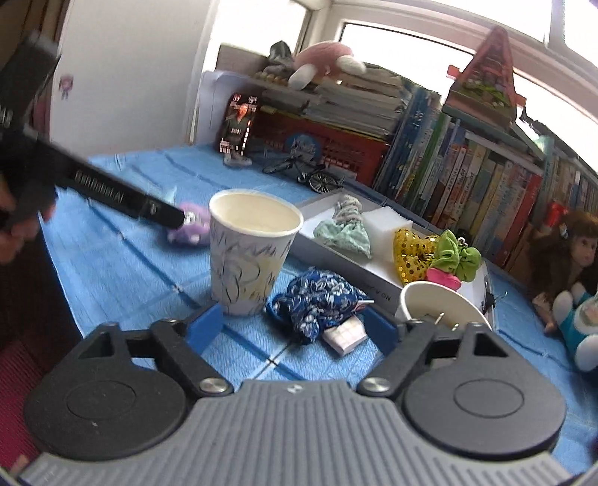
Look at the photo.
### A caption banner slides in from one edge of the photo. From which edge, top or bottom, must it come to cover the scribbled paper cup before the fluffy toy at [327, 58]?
Bottom.

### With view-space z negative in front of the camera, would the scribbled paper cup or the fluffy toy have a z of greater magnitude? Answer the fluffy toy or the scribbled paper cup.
The fluffy toy.

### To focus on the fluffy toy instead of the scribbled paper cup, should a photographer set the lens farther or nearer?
Farther.

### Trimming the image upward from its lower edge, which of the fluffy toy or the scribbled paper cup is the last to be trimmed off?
The fluffy toy.

